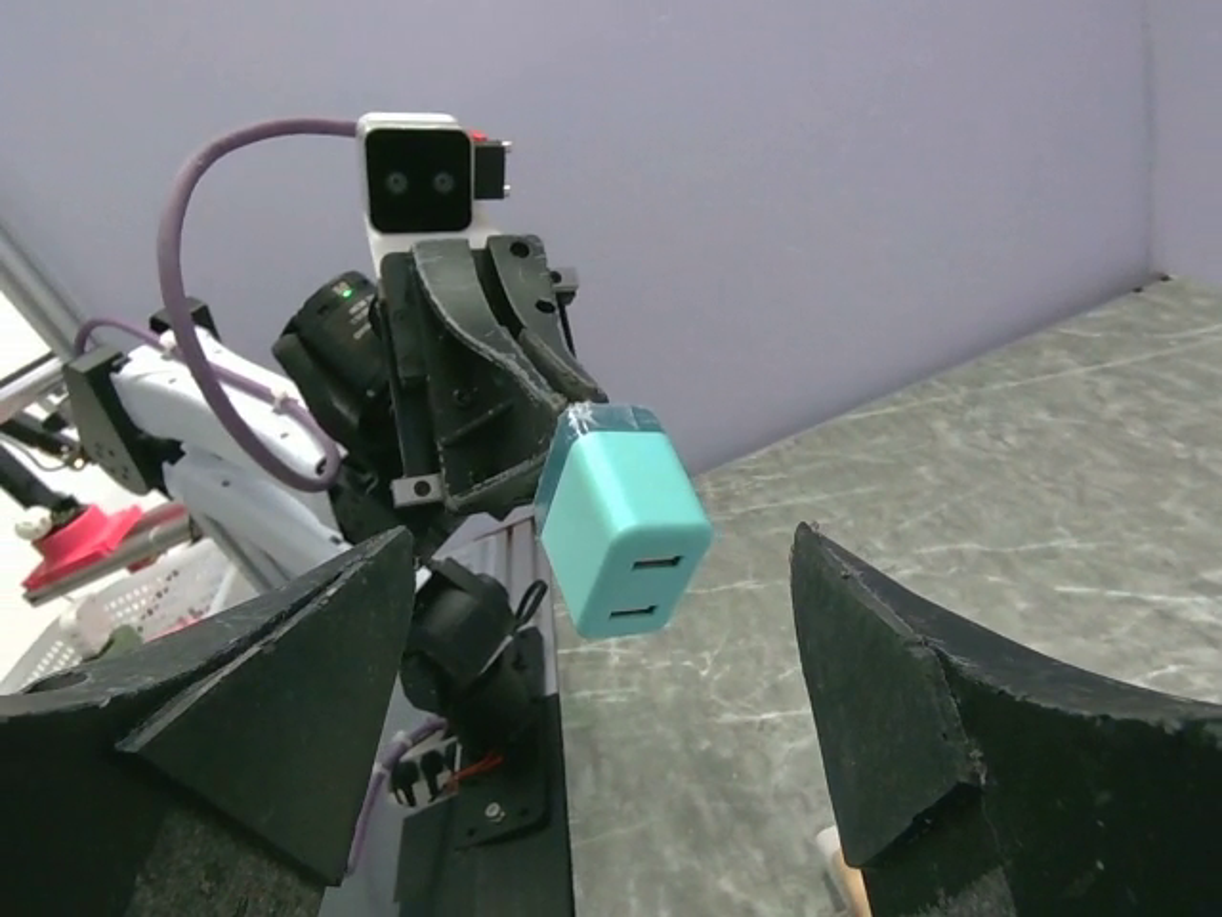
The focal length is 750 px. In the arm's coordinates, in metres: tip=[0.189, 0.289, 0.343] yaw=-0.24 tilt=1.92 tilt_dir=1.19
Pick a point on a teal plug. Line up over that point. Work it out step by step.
Teal plug: at (625, 533)
Going straight down, the gripper lands: below the image
Error right in the image ≈ 0.004 m
Error up in the image ≈ 0.009 m
Image right, in the arm's axes = (cos(yaw), sin(yaw)) = (cos(-0.24), sin(-0.24)) = (0.971, -0.238)
Image up, in the arm's axes = (-sin(yaw), cos(yaw)) = (0.238, 0.971)
Move = error right × image right + error up × image up = 0.004 × (0.971, -0.238) + 0.009 × (0.238, 0.971) = (0.006, 0.008) m
New position = tip + move = (0.189, 0.289) + (0.006, 0.008) = (0.195, 0.297) m
Distance to move = √(0.006² + 0.008²) = 0.010 m
Already lined up (within 0.02 m)? 0.010 < 0.02, so yes
